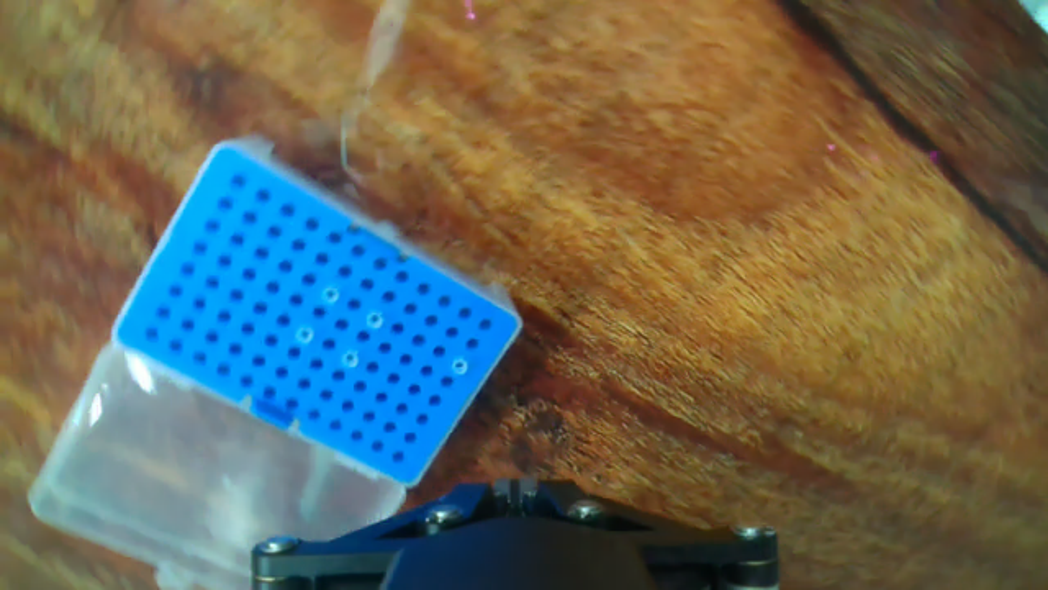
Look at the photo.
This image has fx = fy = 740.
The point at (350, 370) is 1.3 inches above the table.
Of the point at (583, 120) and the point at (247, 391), the point at (247, 391) is higher.
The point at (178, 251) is 1.3 inches above the table.
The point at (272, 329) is 1.3 inches above the table.
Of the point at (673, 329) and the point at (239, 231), the point at (673, 329) is lower.
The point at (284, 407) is 1.3 inches above the table.
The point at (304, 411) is 1.3 inches above the table.
